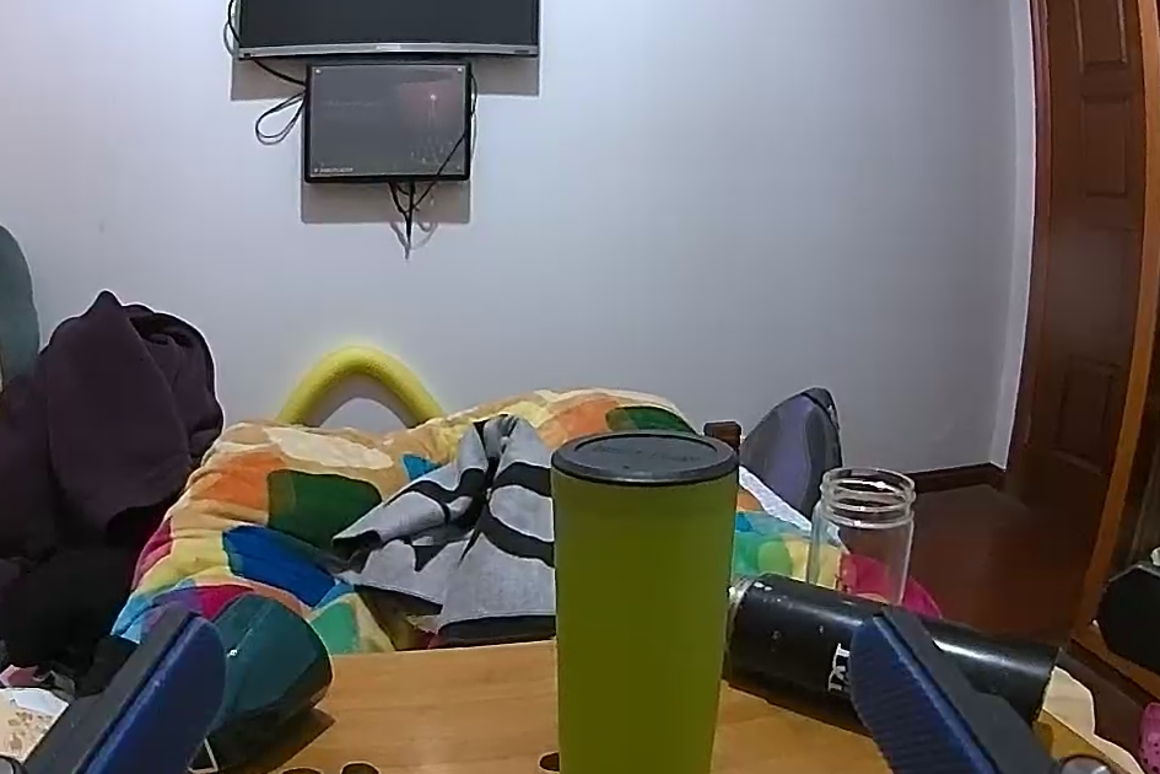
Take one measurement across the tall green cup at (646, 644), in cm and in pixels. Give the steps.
Actual span ≈ 5.9 cm
Edges: (557, 647), (723, 642)
Span in the image = √((723 - 557)² + (647 - 642)²) = 166 px
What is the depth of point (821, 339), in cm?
216.5
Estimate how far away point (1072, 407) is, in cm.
205.3
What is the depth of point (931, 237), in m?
2.17
